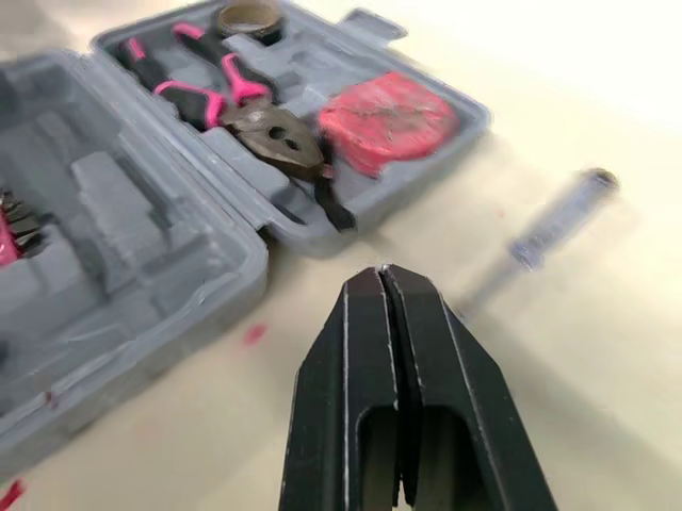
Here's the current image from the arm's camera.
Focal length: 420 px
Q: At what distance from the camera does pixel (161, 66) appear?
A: 0.227 m
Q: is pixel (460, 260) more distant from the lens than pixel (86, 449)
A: yes
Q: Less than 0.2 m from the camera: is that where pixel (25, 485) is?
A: yes
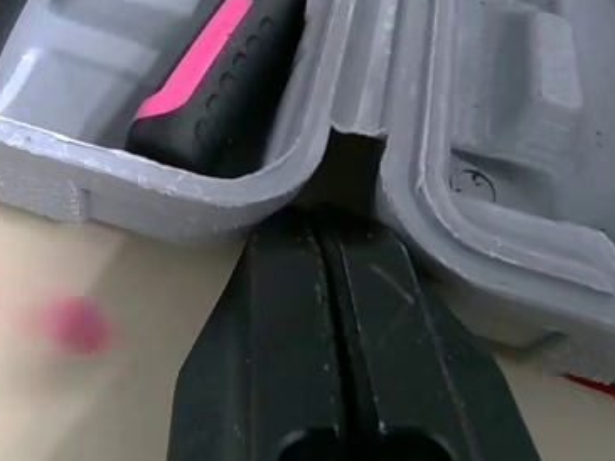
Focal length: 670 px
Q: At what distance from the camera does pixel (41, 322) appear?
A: 0.087 m
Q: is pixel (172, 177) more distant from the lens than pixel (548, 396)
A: no
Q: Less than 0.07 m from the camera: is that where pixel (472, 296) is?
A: no
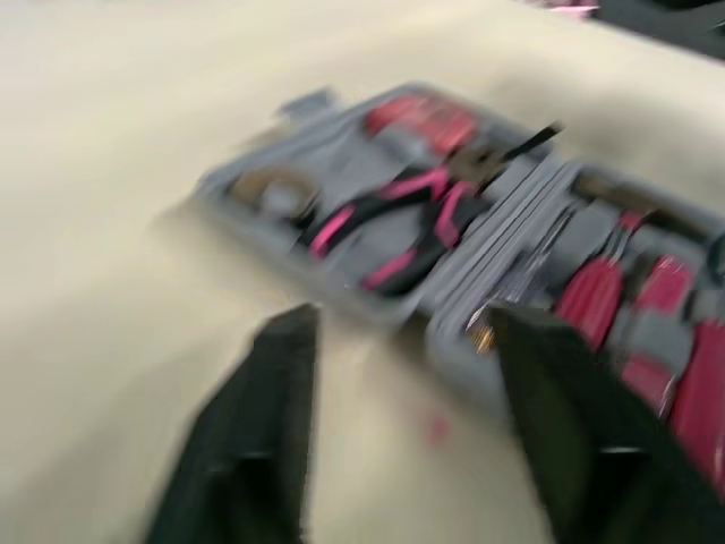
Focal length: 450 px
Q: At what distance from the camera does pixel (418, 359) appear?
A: 0.172 m
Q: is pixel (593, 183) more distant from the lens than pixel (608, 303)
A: yes
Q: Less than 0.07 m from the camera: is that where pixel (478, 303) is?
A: no
